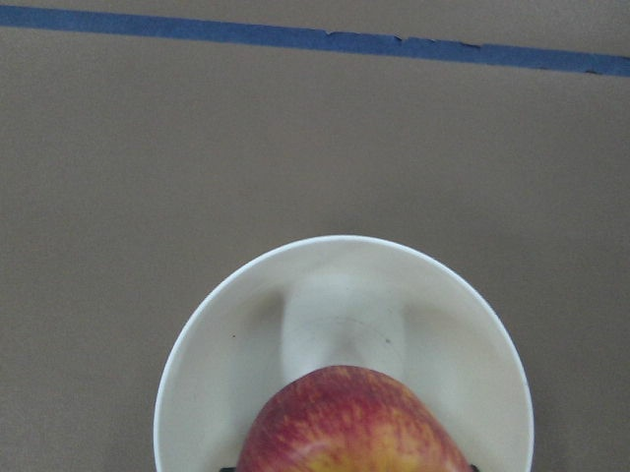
Q1. Could you check which is nearer to the camera, pixel (354, 403) or pixel (126, 119)?
A1. pixel (354, 403)

Q2. Quick one: depth of the apple at pixel (349, 424)? Give it in cm.
A2. 12.7

Q3. What distance is pixel (571, 342) from the camera at? Give it in cm.
A3. 19.1

Q4. i need the depth for pixel (598, 121)
Give it in cm.
A4. 20.6

Q5. Estimate the camera's range to pixel (171, 265). Give it in cm.
A5. 19.8

Q6. Measure the straight-line distance from pixel (571, 342) to pixel (111, 231). Give it in cm.
A6. 20.1

Q7. At what distance from the camera does pixel (111, 231) appear? Give it in cm.
A7. 19.9

